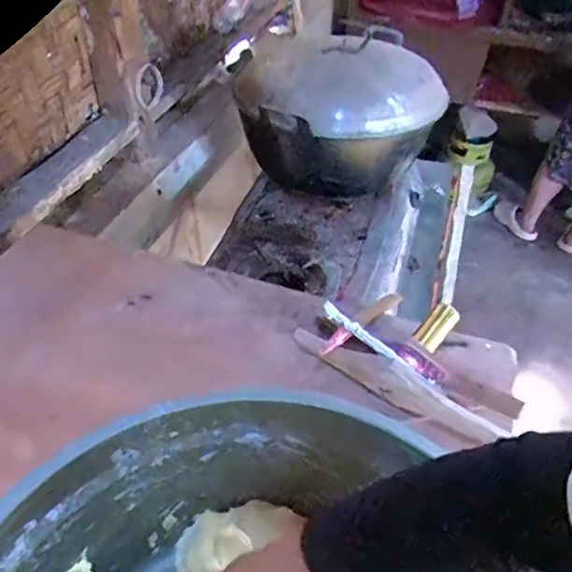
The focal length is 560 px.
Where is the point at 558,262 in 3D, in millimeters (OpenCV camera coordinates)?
(1009, -88, 2071)

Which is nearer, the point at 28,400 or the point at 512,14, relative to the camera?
the point at 28,400

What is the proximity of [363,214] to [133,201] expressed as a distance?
1.614 ft

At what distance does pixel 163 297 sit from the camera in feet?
2.556

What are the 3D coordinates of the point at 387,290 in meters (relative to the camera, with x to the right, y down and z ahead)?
(0.192, 0.008, 1.057)

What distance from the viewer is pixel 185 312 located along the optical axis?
2.489ft

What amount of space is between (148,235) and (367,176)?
494mm

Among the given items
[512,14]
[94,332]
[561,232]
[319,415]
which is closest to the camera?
[319,415]

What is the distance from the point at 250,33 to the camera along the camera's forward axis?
160.1cm

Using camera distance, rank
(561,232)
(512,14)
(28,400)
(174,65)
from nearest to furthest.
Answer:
(28,400) → (174,65) → (512,14) → (561,232)

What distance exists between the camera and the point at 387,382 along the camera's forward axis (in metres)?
0.632

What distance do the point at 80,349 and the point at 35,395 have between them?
0.081 meters

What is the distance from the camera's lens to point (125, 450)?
1.493 feet

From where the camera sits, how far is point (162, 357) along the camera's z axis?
714 mm

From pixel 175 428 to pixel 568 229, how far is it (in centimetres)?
213.7

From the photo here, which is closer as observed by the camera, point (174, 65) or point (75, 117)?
point (75, 117)

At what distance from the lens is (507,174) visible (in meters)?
2.329

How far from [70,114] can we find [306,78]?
45.4 centimetres

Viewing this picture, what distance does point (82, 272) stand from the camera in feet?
2.707

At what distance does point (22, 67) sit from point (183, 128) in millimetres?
369

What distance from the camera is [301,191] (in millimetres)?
1155

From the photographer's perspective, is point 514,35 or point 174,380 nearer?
point 174,380

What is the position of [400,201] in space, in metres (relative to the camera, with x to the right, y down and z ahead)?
(0.247, -0.183, 1.206)
